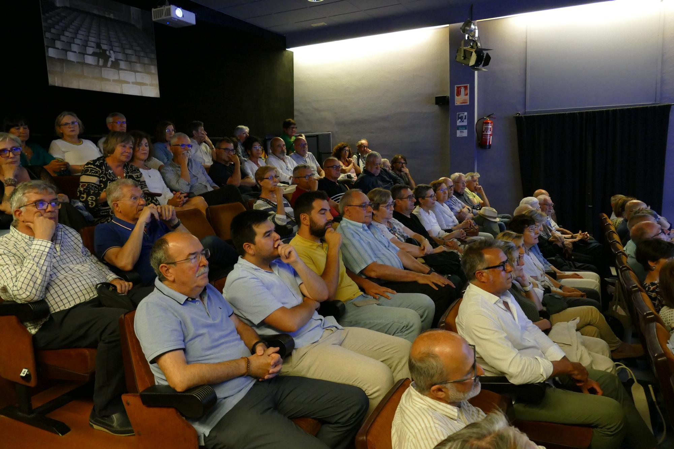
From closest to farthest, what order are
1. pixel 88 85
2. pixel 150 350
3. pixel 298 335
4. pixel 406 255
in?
pixel 150 350
pixel 298 335
pixel 406 255
pixel 88 85

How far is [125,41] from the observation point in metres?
5.77

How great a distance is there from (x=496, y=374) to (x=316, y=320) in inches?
33.3

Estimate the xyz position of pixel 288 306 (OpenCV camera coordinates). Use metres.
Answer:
(-0.23, 0.38, 2.20)

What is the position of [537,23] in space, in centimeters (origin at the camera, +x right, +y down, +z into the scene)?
(316, -317, 746)

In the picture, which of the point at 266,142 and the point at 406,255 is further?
the point at 266,142

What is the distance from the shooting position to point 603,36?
714 cm

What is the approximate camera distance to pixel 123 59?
5.76 meters

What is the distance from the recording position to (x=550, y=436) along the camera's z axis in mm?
1915

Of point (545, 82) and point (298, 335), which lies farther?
point (545, 82)

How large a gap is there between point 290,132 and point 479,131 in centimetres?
315

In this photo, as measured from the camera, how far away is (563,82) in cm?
745

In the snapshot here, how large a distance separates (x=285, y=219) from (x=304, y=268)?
1.61 m

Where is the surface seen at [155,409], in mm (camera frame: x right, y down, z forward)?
(-609, 620, 1586)

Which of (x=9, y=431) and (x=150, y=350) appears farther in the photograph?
(x=9, y=431)

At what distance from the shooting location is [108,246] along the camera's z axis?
255cm

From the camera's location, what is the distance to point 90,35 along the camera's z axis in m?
5.37

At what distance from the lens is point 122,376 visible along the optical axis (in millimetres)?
2186

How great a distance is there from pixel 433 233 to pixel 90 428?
11.6 feet

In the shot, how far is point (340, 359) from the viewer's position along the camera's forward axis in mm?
2076

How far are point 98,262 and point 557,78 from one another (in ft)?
24.0

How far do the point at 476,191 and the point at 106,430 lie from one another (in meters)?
6.59

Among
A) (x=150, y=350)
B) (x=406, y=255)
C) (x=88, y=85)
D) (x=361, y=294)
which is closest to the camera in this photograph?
(x=150, y=350)
